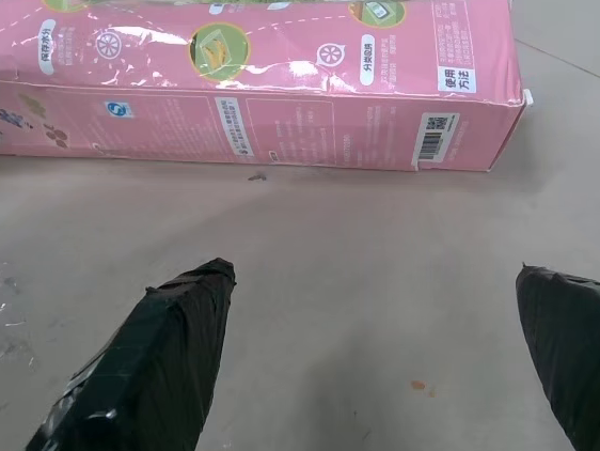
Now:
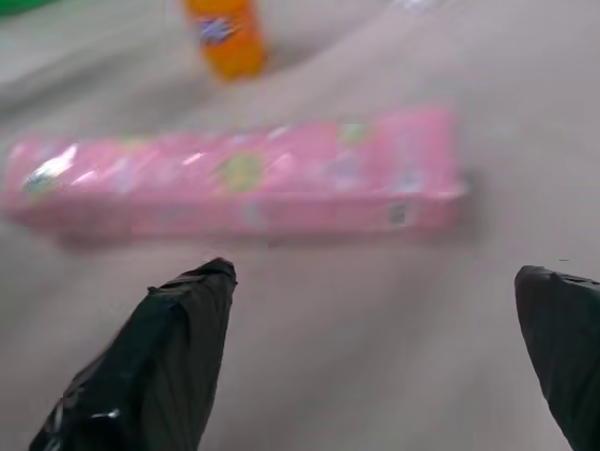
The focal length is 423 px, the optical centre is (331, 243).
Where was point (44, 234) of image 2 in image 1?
out of view
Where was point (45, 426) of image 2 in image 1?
on the gripper
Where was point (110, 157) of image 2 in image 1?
[30, 19]
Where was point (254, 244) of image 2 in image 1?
[232, 169]
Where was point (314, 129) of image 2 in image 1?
[327, 8]
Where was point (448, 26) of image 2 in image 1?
out of view
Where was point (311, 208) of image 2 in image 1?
[315, 116]
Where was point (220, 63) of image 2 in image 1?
out of view
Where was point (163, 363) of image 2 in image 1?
on the gripper
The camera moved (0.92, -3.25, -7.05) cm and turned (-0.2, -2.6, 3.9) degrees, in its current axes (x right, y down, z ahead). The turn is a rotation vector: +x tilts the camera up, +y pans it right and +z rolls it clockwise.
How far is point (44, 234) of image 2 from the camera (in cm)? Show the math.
In image 1: out of view, so can't triangulate
Depth ≈ 29.4 cm
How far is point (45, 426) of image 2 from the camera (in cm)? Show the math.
In image 1: it moves with the camera, so can't triangulate
Depth ≈ 5.7 cm
